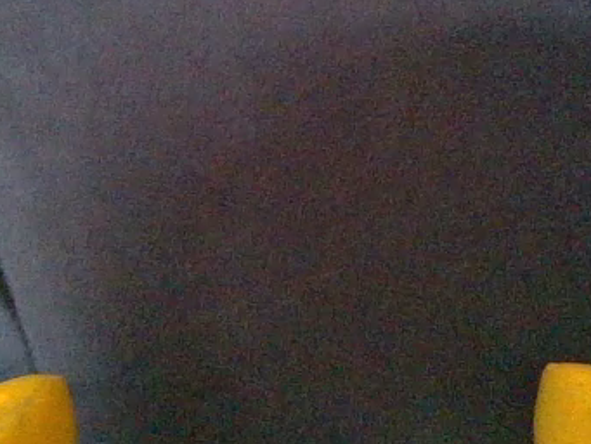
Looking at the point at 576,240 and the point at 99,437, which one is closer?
the point at 576,240

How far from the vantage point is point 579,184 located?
0.096 metres

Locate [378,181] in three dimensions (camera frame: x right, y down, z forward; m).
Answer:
(0.013, -0.006, 0.104)

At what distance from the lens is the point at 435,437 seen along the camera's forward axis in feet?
0.346

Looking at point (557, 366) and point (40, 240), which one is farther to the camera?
point (40, 240)

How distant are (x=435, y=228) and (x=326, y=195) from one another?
17 mm

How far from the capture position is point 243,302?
4.38 inches

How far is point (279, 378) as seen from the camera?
0.111m

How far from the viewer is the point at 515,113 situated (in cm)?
9.8

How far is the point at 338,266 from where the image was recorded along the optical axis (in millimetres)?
107

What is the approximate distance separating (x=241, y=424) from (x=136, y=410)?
19 millimetres

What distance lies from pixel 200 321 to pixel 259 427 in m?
0.019

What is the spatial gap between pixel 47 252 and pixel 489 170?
0.075 meters

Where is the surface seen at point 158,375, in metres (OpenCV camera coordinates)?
(-0.023, 0.025, 0.116)

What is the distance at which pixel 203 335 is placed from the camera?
0.373ft

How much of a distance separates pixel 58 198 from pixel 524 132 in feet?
0.254

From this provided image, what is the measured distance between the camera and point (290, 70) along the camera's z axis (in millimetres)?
106

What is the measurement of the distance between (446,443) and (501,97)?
0.052 m

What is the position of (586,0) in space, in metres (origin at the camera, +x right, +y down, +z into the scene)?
(0.041, -0.031, 0.094)

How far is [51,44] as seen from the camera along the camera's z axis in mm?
117
